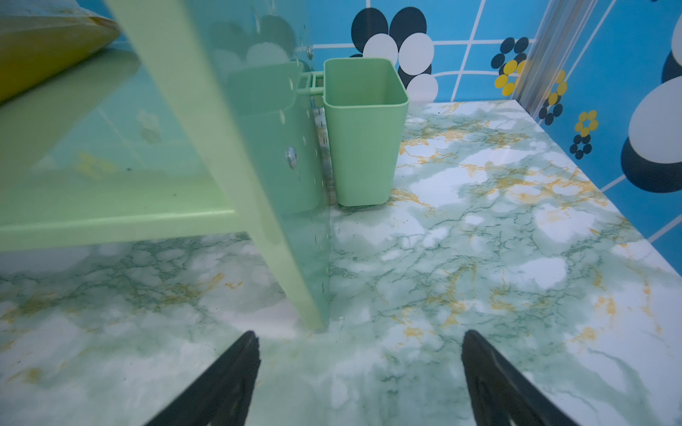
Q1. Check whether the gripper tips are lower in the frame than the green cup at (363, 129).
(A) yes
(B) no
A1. A

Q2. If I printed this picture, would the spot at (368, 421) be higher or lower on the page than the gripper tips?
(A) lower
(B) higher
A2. A

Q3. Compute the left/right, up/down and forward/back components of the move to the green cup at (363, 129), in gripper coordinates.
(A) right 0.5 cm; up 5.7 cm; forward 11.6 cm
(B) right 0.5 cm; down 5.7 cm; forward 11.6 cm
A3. A

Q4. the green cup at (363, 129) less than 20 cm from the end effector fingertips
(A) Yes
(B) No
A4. A

